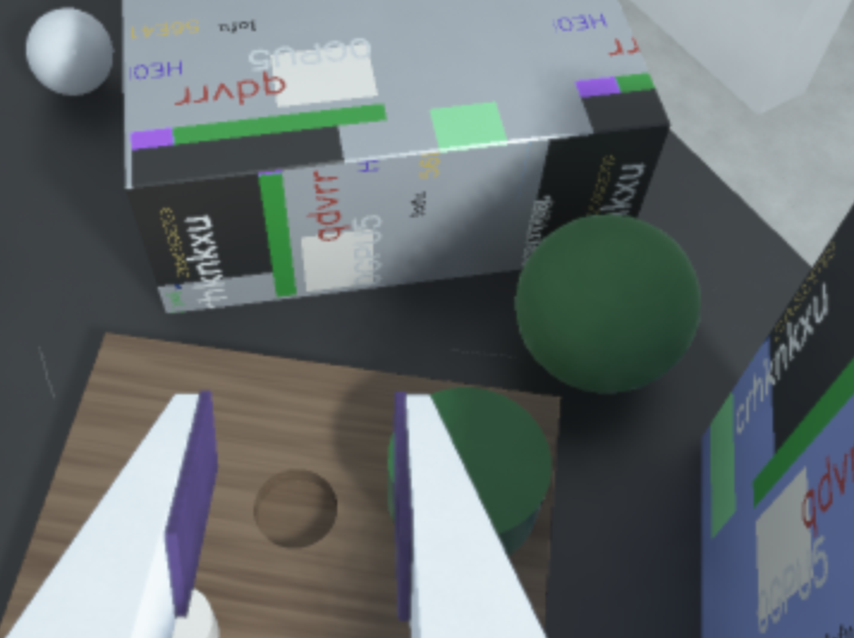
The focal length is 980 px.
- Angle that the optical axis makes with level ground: 57°
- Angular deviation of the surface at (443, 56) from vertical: 90°
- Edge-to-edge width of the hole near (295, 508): 30 mm
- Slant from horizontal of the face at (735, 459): 90°
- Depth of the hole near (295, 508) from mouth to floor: 11 mm
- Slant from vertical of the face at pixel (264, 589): 90°
